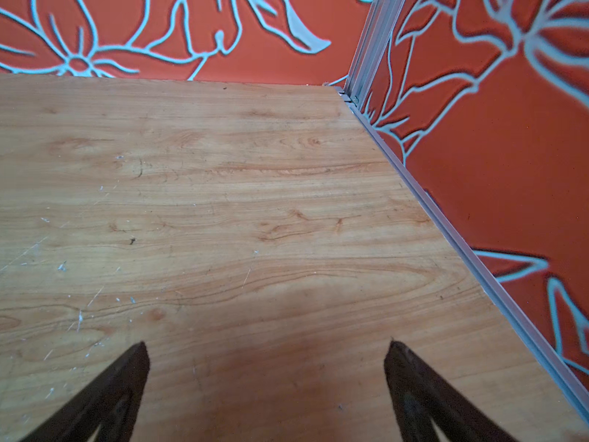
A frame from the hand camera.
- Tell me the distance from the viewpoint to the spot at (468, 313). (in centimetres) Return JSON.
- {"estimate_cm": 21.3}
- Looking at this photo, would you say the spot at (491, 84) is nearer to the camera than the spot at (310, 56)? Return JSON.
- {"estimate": true}
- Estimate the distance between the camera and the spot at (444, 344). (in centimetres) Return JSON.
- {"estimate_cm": 19.3}
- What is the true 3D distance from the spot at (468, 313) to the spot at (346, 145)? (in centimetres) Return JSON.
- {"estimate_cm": 21.1}
